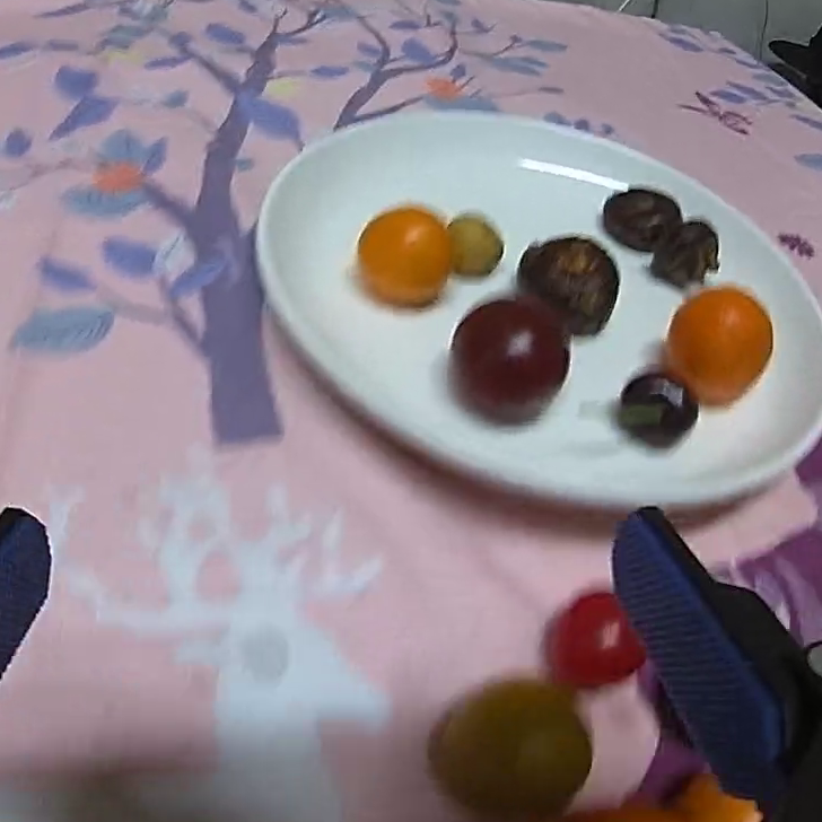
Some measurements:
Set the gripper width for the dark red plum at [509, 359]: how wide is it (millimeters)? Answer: 40mm or so.
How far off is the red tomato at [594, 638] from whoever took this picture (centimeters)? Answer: 16.5cm from the camera.
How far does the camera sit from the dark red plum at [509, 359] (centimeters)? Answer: That's 22.1cm.
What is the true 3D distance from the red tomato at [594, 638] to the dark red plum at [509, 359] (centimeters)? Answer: Roughly 9.3cm in a straight line.
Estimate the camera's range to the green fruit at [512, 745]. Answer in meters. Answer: I'd estimate 0.134m.
